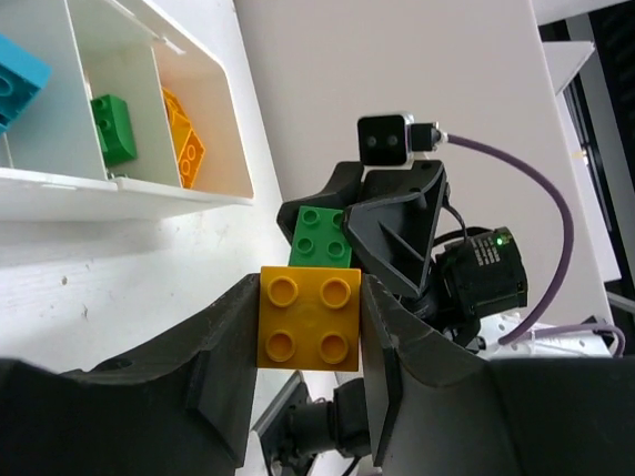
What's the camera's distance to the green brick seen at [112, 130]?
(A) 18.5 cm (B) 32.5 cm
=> (B) 32.5 cm
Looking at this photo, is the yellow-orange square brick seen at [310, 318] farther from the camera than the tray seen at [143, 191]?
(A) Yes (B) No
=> (B) No
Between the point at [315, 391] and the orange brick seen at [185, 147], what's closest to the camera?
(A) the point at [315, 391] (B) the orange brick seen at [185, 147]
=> (B) the orange brick seen at [185, 147]
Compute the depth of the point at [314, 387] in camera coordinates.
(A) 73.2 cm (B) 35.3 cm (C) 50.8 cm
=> (A) 73.2 cm
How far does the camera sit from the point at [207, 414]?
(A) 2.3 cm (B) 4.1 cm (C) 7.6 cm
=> (C) 7.6 cm
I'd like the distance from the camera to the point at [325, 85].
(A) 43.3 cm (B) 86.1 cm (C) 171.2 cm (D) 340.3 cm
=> (B) 86.1 cm
